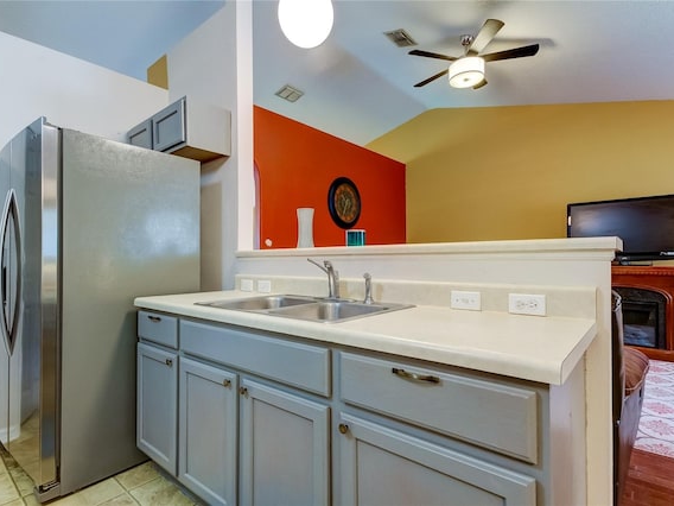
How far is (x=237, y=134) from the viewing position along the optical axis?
2439 millimetres

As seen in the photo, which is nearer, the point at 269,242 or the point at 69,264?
the point at 69,264

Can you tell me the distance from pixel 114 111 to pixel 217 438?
2507 mm

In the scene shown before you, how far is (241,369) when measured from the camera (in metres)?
1.37

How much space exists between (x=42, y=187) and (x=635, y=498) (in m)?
3.09

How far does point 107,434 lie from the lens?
187cm

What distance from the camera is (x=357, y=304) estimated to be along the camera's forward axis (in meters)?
1.67

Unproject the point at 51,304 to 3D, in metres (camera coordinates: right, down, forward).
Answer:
(-1.30, 0.24, 1.69)

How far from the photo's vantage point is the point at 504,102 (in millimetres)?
5223

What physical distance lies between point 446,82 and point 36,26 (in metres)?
4.38

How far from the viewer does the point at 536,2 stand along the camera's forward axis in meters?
2.82

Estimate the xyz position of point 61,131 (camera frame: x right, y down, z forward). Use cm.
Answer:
(-128, -57, 172)

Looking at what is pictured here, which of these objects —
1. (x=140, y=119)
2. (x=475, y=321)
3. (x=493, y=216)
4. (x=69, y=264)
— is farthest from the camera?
(x=493, y=216)

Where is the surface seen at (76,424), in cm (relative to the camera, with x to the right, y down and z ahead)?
(-125, 82, 177)

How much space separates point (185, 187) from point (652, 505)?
9.42 feet

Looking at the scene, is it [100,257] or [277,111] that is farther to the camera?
[277,111]

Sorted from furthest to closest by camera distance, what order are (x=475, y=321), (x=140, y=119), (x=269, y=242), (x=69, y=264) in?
(x=269, y=242)
(x=140, y=119)
(x=69, y=264)
(x=475, y=321)

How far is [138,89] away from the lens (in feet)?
9.39

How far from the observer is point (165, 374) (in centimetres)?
173

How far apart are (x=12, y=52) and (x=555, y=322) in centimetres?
330

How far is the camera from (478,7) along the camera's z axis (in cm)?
308

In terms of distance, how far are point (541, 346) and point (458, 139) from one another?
561cm

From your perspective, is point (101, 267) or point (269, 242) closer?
point (101, 267)
